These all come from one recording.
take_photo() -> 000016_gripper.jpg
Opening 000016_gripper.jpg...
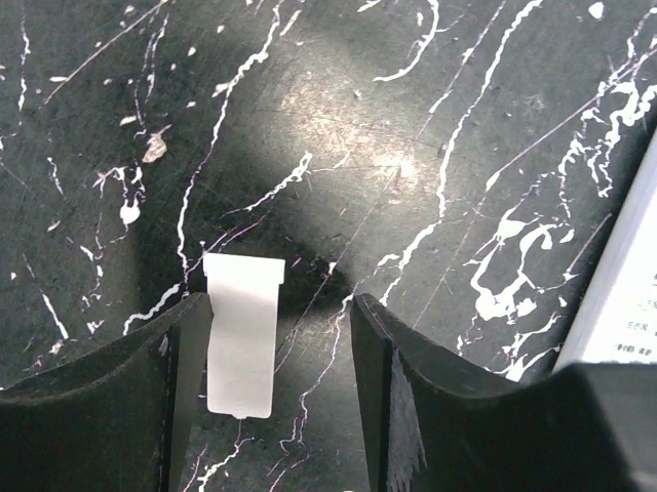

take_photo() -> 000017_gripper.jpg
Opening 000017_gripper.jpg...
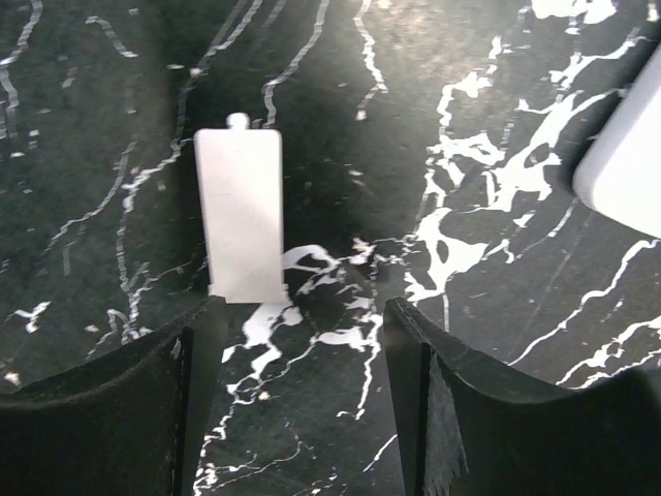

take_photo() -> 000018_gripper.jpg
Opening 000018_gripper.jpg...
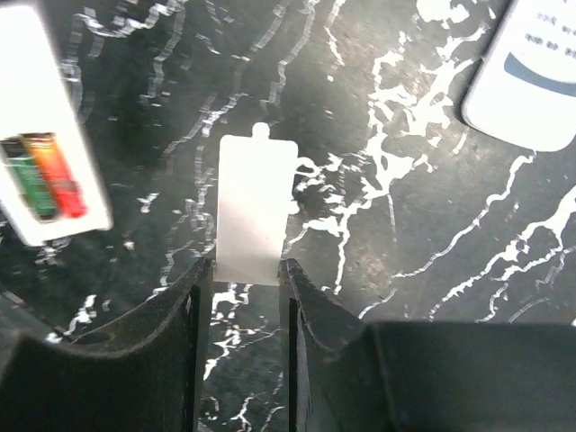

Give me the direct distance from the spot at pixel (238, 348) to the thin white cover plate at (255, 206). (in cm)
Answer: It's about 17.8 cm.
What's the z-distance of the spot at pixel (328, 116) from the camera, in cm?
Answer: 22.2 cm.
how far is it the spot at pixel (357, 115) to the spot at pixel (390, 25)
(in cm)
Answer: About 4.8 cm, straight-line.
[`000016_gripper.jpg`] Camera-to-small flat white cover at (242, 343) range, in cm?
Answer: It's roughly 15.5 cm from the lens.
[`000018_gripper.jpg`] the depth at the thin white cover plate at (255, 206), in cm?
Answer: It's 12.9 cm away.
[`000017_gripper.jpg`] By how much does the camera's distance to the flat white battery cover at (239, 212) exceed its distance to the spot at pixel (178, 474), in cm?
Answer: About 4.2 cm further away.
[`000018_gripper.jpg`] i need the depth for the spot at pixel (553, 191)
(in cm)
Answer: It's 22.5 cm away.
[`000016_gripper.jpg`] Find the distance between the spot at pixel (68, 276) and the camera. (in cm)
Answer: Maybe 14.0 cm.
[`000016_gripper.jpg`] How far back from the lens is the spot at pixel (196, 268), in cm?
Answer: Depth: 14.7 cm.
